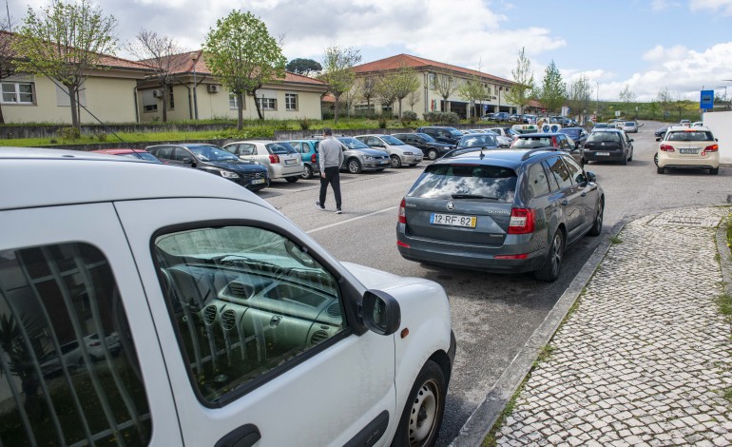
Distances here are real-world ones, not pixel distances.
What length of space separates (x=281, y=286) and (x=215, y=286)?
0.36 metres

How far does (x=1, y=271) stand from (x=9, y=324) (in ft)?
0.46

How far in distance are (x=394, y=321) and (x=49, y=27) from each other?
25.2m

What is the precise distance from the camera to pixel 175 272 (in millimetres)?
1779

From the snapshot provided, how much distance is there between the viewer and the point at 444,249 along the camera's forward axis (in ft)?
20.8

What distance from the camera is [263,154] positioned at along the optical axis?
719 inches

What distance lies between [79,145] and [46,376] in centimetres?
2053

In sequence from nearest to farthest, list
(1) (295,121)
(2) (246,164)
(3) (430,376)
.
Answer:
(3) (430,376)
(2) (246,164)
(1) (295,121)

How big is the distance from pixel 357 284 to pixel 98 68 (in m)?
30.0

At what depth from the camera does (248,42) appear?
98.5 ft

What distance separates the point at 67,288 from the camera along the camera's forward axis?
1.41m

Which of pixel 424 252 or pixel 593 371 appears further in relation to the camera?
pixel 424 252

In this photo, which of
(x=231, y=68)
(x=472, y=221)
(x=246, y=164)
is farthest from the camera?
(x=231, y=68)

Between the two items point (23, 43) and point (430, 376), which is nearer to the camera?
point (430, 376)

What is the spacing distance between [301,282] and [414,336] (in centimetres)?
78

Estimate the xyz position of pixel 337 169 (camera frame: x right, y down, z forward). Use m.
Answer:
(-0.69, -1.27, 12.36)

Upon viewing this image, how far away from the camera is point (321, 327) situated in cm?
234

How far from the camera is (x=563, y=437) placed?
3312 millimetres

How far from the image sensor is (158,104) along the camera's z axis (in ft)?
131

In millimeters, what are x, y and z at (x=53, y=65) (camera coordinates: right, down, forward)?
(-12724, -6449, 21297)

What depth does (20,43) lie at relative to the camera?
21703 mm

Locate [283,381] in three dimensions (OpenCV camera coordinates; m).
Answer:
(-0.31, 0.60, 1.98)

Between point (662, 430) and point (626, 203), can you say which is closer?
point (662, 430)
